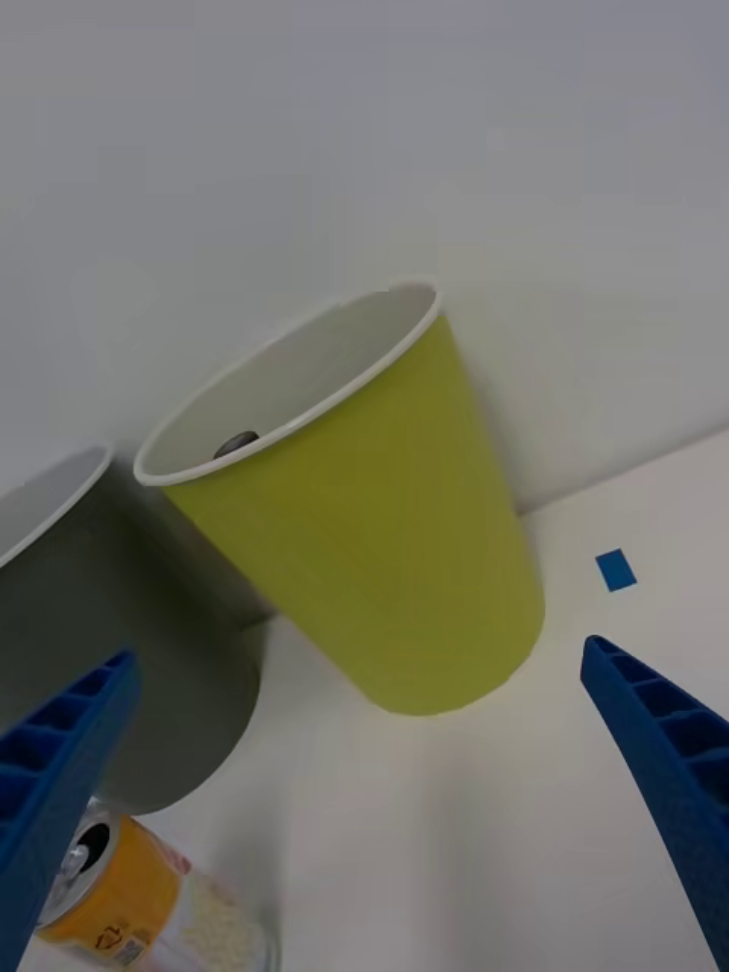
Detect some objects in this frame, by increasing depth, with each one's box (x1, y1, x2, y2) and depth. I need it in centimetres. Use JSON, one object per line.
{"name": "orange beverage can", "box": [36, 802, 273, 972], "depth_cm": 24.7}
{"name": "yellow-green paper cup", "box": [135, 282, 544, 714], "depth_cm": 28.2}
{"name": "dark metal object", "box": [214, 430, 260, 459], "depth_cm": 34.9}
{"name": "dark gray cup", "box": [0, 447, 258, 814], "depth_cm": 37.0}
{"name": "blue square sticker", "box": [595, 548, 636, 592], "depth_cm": 41.3}

